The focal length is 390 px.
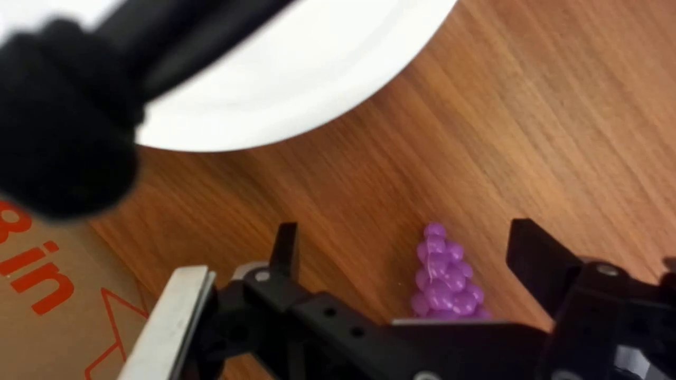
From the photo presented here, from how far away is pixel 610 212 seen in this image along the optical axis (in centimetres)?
21.0

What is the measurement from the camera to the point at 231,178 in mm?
215

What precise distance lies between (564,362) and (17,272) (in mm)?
233

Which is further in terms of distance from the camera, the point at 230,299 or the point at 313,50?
the point at 313,50

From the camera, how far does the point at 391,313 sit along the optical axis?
0.225m

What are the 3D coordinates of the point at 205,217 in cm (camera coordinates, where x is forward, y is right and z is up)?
(21.9, -7.6, -1.4)

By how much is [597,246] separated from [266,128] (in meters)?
0.190

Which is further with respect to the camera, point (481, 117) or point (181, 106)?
point (481, 117)

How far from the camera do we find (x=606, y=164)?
20.7 cm

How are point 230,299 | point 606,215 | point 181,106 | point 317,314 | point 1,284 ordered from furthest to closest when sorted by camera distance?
1. point 606,215
2. point 1,284
3. point 181,106
4. point 230,299
5. point 317,314

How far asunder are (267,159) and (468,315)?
13.1cm

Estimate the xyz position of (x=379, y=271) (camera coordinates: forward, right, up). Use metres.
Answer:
(0.221, 0.023, -0.045)

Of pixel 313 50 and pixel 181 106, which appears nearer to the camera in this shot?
pixel 181 106

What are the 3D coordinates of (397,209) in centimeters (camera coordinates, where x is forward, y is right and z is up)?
(21.5, 3.2, -1.0)

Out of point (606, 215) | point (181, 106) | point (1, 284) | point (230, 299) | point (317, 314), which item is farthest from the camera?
point (606, 215)

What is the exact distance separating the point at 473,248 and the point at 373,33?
13.3 centimetres

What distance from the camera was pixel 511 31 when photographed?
0.199 metres

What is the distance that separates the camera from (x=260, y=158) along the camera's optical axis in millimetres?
213

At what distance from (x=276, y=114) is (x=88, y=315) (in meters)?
0.158

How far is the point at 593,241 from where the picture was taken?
0.699ft

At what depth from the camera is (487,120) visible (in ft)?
0.675

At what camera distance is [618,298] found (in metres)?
0.097
